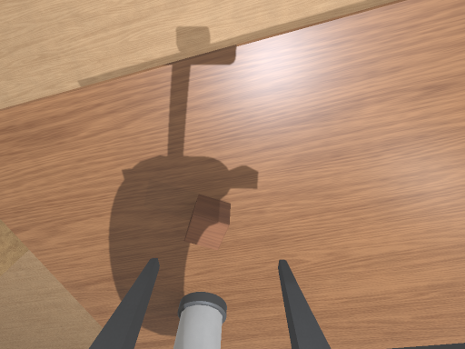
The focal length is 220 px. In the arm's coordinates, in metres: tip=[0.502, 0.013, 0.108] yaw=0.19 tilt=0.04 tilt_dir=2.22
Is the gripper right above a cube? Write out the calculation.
Cube: at (208, 223)
Where the gripper would land: (228, 160)
Error right in the picture ≈ -0.022 m
Error up in the picture ≈ -0.061 m
Picture right, in the arm's axes = (cos(yaw), sin(yaw)) = (cos(0.19), sin(0.19)) = (0.982, 0.189)
Picture up, in the arm's axes = (-sin(yaw), cos(yaw)) = (-0.189, 0.982)
Move = error right × picture right + error up × picture up = -0.022 × (0.982, 0.189) + (-0.061) × (-0.189, 0.982) = (-0.010, -0.064) m
Target = tip + move = (0.502, 0.013) + (-0.010, -0.064) = (0.492, -0.051) m
Length of the move = √((-0.010)² + (-0.064)²) = 0.065 m
Lined up (within 0.02 m)? 0.065 ≥ 0.02, so no
